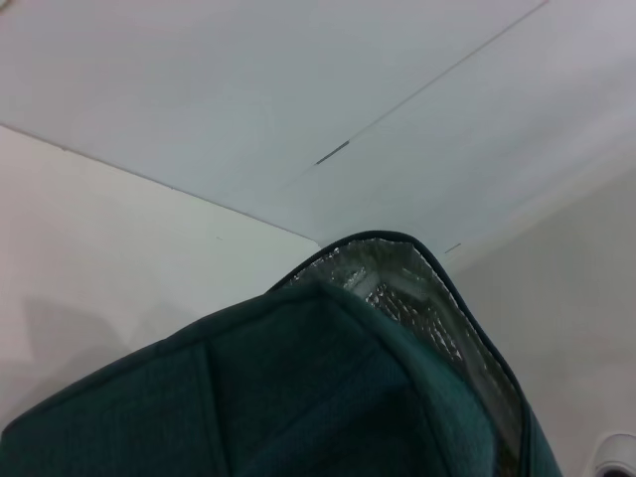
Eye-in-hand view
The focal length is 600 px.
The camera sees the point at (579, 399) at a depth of 52.6 in.
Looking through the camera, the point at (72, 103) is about 15.6 in away.
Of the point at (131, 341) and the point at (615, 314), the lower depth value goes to the point at (131, 341).
